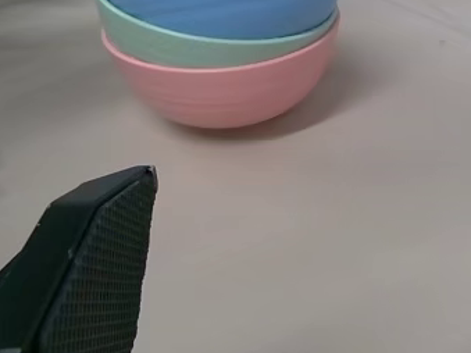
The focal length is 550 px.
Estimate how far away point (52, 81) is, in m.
0.359
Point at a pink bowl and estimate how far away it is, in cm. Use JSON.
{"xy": [220, 97], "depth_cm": 27.4}
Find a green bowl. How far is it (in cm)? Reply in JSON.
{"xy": [154, 45], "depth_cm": 26.5}
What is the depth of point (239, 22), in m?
0.261
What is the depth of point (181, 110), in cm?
28.3
